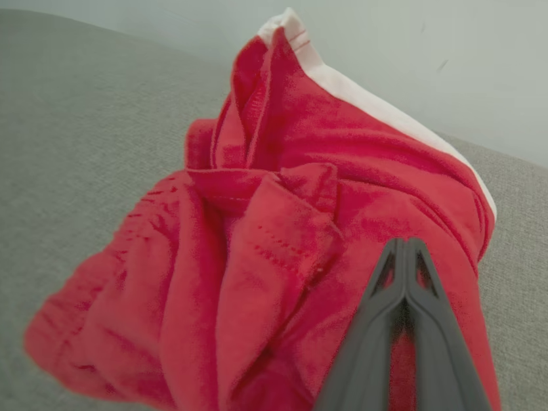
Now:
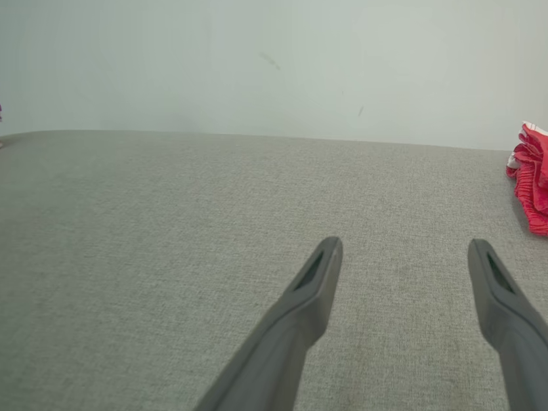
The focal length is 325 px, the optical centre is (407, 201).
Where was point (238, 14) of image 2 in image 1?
out of view
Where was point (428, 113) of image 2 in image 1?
[533, 104]
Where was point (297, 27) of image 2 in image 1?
out of view
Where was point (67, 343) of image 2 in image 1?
out of view
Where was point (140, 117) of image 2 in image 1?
[151, 4]
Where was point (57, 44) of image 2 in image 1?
out of view
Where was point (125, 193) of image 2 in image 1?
out of view
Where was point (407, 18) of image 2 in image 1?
out of view
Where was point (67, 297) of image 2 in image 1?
out of view
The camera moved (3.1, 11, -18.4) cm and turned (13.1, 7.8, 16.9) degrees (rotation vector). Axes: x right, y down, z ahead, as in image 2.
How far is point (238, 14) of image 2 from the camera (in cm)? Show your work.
Same point in image 1: out of view, so can't triangulate
Estimated depth ≈ 52.9 cm
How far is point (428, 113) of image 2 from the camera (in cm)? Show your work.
Same point in image 1: (533, 104)
Lens distortion: small
Without the rotation = (533, 104) rotated by (-13.1, -7.8, -16.9) degrees = (460, 159)
Shift in y = 159 - 113 = 46 px
Pixels from centre = 159 - 201 = -42 px
Depth = (focal length · move down - pixels from centre · move ahead) / shift = (325 · 11 - (-42) · (-18.4)) / 46 = (3575 - 772.8) / 46 = 2802.2 / 46 = 60.9 cm
